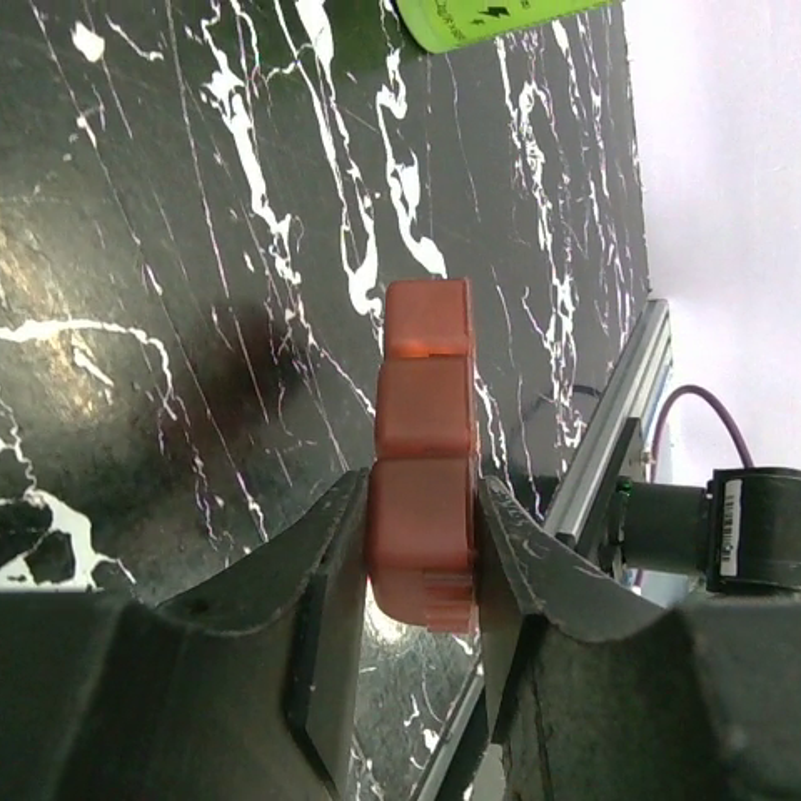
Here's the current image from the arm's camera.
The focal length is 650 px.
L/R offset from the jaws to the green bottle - 0.7 cm right
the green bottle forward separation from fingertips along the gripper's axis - 16.6 cm
